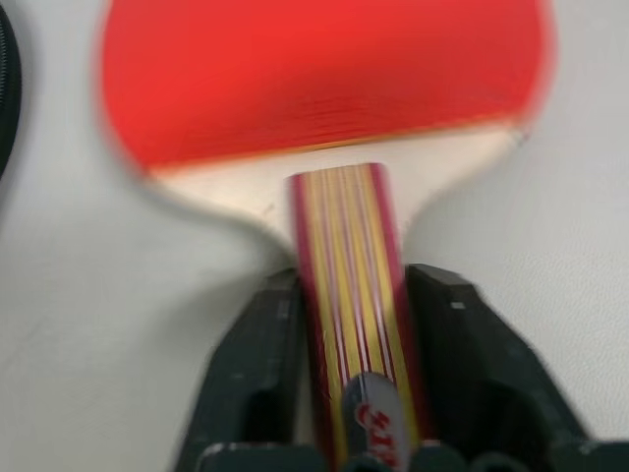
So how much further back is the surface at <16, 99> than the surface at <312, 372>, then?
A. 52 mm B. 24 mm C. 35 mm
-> A
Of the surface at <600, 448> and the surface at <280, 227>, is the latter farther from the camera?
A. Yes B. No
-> A
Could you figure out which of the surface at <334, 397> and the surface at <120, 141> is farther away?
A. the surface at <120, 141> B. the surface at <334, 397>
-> A
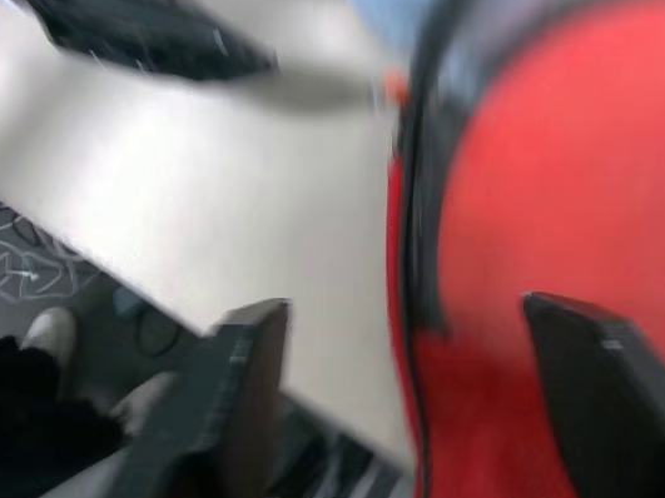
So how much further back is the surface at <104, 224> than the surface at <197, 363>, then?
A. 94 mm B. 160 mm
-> B
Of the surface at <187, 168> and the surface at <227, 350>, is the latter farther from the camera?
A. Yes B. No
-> B
